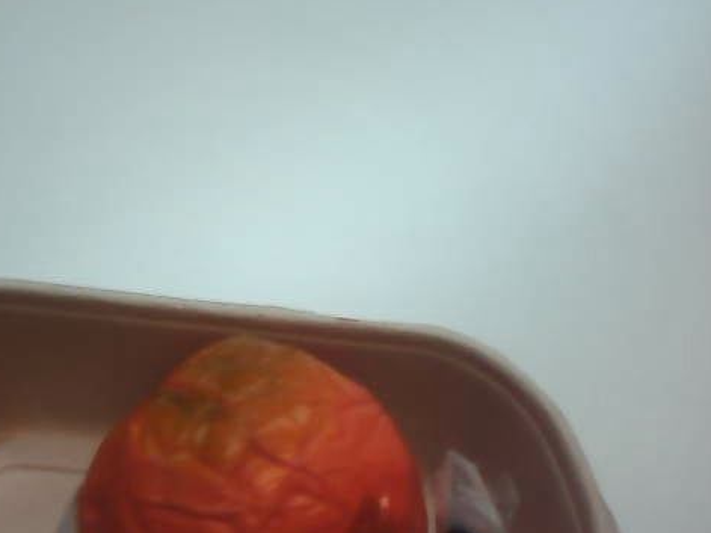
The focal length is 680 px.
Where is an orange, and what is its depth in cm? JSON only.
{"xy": [257, 491], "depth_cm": 12.5}
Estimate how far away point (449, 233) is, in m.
0.275
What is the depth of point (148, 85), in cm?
30.4
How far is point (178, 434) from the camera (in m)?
0.138
